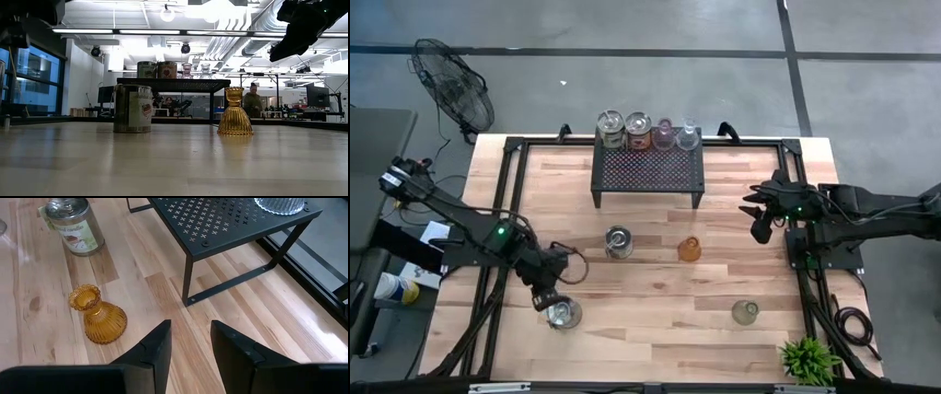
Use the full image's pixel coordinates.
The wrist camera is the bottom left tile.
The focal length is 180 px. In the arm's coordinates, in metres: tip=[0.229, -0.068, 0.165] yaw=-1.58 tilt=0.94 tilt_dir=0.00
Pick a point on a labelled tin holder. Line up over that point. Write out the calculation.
Labelled tin holder: pixel (70, 224)
Going straight down, the gripper lands at: (186, 376)
Gap right in the picture ≈ -0.198 m
Gap up in the picture ≈ 0.229 m
Picture right, in the arm's axes = (cos(yaw), sin(yaw)) = (cos(-1.58), sin(-1.58)) = (-0.009, -1.000)
Picture up, in the arm's axes = (-sin(yaw), cos(yaw)) = (1.000, -0.009)
Move = gap right × picture right + gap up × picture up = -0.198 × (-0.009, -1.000) + 0.229 × (1.000, -0.009) = (0.231, 0.196) m
Target = tip + move = (0.229, -0.068) + (0.231, 0.196) = (0.460, 0.128) m
Length of the move = √(0.231² + 0.196²) = 0.303 m
Lined up before the move (within 0.02 m)? 0.303 ≥ 0.02, so no
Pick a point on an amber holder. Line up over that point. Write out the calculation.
Amber holder: pixel (99, 314)
Going straight down, the gripper lands at: (186, 376)
Gap right in the picture ≈ -0.120 m
Gap up in the picture ≈ 0.068 m
Picture right, in the arm's axes = (cos(yaw), sin(yaw)) = (cos(-1.58), sin(-1.58)) = (-0.009, -1.000)
Picture up, in the arm's axes = (-sin(yaw), cos(yaw)) = (1.000, -0.009)
Move = gap right × picture right + gap up × picture up = -0.120 × (-0.009, -1.000) + 0.068 × (1.000, -0.009) = (0.069, 0.119) m
Target = tip + move = (0.229, -0.068) + (0.069, 0.119) = (0.298, 0.051) m
Length of the move = √(0.069² + 0.119²) = 0.138 m
Lined up before the move (within 0.02 m)? 0.138 ≥ 0.02, so no
